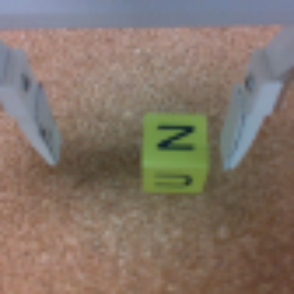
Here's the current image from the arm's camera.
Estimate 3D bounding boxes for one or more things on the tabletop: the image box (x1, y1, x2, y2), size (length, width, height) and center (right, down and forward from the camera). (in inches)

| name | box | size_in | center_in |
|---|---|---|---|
| yellow-green letter cube | [144, 112, 210, 192] | [1.4, 1.3, 1.4] | [0.6, 0.2, 8.3] |

